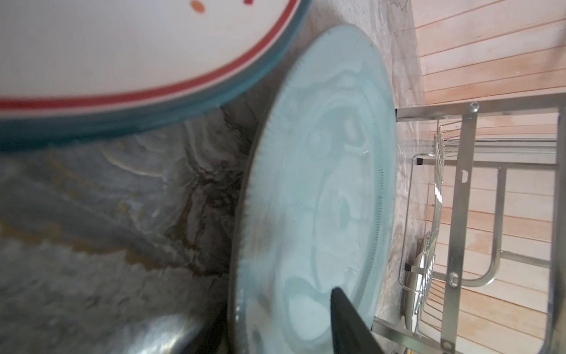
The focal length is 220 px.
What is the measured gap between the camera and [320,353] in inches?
5.36

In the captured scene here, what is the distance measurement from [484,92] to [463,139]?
44.7 cm

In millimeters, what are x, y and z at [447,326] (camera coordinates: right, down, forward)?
(160, 136, 211)

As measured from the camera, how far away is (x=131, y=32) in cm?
5.1

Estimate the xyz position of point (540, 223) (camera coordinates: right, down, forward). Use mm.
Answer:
(775, 129, 646)

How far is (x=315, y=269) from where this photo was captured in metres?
0.13

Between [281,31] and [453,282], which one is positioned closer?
[281,31]

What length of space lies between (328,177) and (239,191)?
0.197 ft

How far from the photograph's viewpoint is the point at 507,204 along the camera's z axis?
2.281 feet

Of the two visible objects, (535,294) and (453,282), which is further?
(535,294)

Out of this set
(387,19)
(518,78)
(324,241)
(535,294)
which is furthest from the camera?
(535,294)

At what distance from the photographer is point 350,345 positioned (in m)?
0.07

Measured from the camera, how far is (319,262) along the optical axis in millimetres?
132

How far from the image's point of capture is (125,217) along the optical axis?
6.2cm

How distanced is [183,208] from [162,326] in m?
0.04

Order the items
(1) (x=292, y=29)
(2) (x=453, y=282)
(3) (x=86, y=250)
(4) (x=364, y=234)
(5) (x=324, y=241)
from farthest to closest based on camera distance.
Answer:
(2) (x=453, y=282), (4) (x=364, y=234), (5) (x=324, y=241), (1) (x=292, y=29), (3) (x=86, y=250)

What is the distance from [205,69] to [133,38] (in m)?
0.02

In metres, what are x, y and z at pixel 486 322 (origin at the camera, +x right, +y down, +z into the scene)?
(0.633, 0.418, 0.670)

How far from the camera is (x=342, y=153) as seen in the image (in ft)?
0.47

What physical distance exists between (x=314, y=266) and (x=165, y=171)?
95 mm

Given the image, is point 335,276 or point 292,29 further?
point 335,276

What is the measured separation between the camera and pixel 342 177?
147mm

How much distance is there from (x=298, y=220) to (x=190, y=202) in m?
0.05
